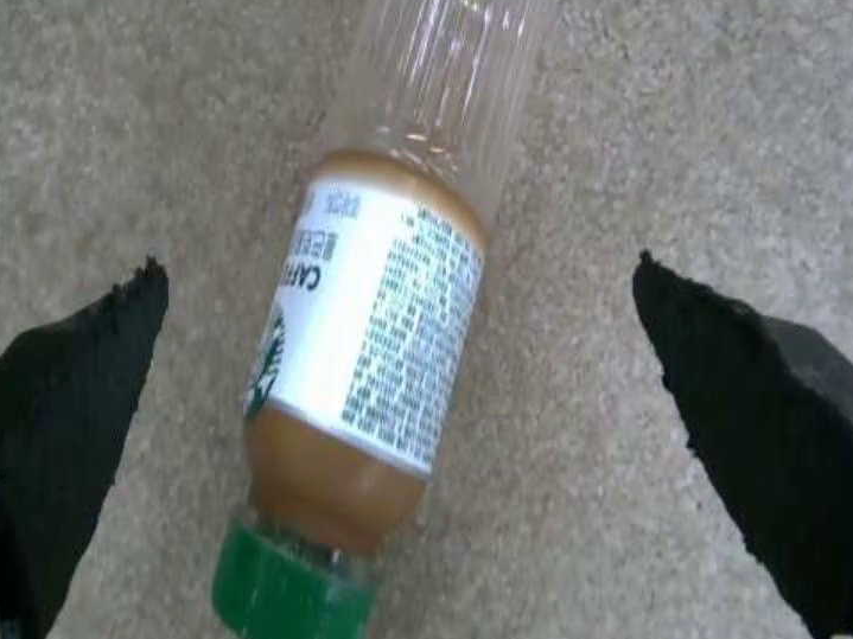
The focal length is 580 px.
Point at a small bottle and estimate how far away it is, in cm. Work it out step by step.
Pixel: (367, 326)
Opposite edges: (294, 231), (478, 279)
Size in pixels = sqrt((478 - 294)^2 + (279 - 231)^2) = 190 px
Actual size: about 4.9 cm
Depth = focal length * actual size / size in pixels = 580 * 4.9 / 190 = 15.0 cm
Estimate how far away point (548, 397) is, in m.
0.18
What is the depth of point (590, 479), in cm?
17.2
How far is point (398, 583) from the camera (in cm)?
17.3
